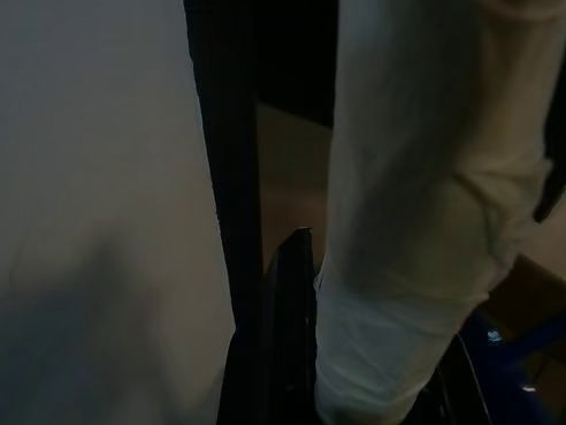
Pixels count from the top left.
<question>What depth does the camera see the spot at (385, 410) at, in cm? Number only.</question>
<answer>6.5</answer>
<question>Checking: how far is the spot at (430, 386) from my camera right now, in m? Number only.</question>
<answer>0.071</answer>
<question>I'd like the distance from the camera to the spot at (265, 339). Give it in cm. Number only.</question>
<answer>7.4</answer>
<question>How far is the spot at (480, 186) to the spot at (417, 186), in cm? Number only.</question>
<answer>0.7</answer>
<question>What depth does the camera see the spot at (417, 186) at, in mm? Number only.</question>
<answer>53</answer>
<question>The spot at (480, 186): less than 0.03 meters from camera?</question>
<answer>no</answer>
